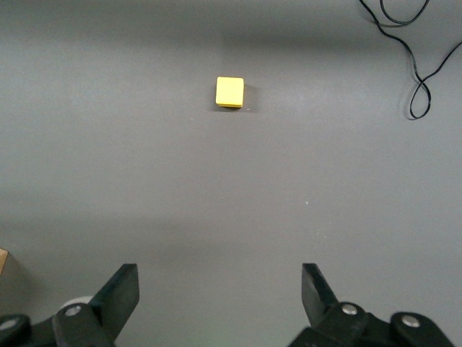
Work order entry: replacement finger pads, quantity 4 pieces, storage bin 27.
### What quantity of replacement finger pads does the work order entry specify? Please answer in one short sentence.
The work order entry specifies 4 pieces.

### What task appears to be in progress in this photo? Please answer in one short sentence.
The gripper appears to be approaching a small yellow block in order to pick it up.

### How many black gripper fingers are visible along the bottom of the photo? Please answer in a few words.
Two gripper fingers.

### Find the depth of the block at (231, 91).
20.8 inches

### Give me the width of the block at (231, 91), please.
2.0 inches

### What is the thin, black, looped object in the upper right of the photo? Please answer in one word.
Cable

